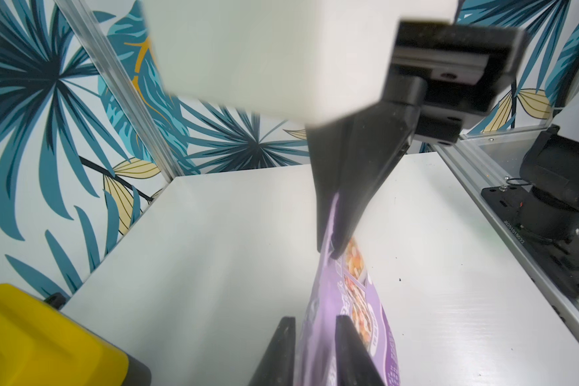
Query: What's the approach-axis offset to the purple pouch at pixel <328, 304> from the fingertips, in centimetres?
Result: 1.1 cm
